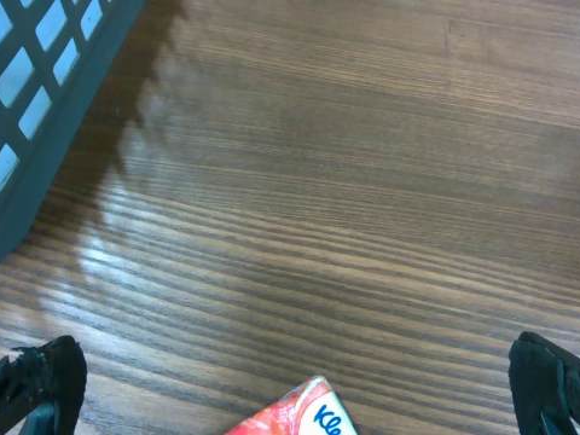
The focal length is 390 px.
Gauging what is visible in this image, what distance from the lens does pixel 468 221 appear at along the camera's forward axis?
0.240m

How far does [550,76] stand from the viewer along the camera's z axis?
30.6 cm

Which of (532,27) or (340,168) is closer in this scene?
(340,168)

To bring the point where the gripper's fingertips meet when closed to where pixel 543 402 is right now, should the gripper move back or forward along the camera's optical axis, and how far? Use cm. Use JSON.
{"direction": "back", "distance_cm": 2.0}

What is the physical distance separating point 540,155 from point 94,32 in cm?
30.2

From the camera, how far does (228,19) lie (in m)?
0.317

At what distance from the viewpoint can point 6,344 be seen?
19.6cm

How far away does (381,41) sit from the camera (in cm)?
31.5

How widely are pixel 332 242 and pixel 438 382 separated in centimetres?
9.2

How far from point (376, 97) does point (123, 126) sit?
0.176 metres

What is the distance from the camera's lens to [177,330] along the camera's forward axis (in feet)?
0.664

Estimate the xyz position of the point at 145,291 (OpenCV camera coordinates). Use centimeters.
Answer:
(-7.6, 3.9, 21.1)

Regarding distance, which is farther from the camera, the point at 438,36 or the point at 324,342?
the point at 438,36

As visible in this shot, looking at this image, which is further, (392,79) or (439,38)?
(439,38)

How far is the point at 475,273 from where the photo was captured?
0.223 meters

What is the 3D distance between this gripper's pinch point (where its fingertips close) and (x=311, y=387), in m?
0.081

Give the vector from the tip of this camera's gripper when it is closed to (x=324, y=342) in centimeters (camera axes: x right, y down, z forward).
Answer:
(1.5, 3.1, 10.7)

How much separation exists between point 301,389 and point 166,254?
106 mm

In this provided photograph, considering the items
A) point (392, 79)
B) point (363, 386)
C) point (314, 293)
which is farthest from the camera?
point (392, 79)

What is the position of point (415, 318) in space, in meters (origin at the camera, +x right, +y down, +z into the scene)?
(0.068, 0.055, 0.210)

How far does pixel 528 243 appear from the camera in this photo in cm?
23.4

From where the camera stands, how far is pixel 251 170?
0.819ft

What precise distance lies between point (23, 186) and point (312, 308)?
0.531 feet

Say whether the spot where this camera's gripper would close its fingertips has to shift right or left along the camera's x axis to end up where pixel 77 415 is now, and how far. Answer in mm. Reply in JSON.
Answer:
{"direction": "left", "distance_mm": 50}

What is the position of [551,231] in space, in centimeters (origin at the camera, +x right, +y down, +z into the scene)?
(16.5, 0.9, 23.9)

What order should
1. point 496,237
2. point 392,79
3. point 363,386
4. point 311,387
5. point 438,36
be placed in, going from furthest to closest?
point 438,36
point 392,79
point 496,237
point 363,386
point 311,387

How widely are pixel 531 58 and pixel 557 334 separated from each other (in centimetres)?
23.0
